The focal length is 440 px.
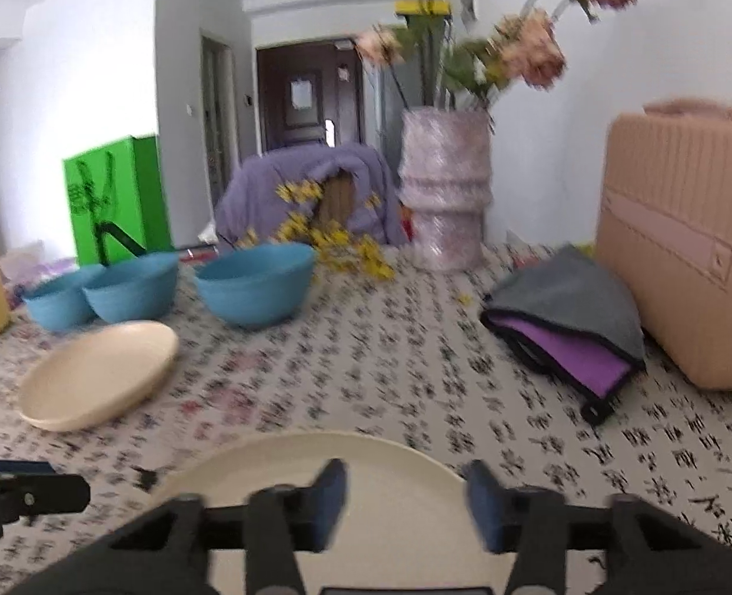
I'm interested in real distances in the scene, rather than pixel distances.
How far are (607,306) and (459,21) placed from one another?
2673 mm

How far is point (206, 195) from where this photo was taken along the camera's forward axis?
3.438 metres

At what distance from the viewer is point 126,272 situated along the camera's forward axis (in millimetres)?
587

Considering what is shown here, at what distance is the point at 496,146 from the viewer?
5.659 feet

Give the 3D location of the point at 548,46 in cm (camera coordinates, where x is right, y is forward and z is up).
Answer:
(18.7, 39.2, 28.3)

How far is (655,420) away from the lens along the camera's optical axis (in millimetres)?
278

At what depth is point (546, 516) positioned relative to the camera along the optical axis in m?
0.072

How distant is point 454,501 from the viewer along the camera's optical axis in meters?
0.216

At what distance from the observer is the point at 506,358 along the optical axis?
0.380 metres

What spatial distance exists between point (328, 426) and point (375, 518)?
97 millimetres

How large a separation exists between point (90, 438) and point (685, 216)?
0.551 metres

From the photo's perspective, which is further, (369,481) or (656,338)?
(656,338)

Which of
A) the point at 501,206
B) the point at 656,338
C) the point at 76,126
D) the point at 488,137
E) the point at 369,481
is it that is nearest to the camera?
the point at 369,481

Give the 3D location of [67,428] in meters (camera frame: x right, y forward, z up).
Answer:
(-0.267, 0.308, -0.101)

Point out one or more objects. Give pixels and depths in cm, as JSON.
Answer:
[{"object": "peach ribbed hard case", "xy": [724, 248], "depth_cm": 24.8}]

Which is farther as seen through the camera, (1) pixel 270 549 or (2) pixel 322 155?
(2) pixel 322 155

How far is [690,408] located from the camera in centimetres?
28.4

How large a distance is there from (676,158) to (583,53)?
2.114 feet
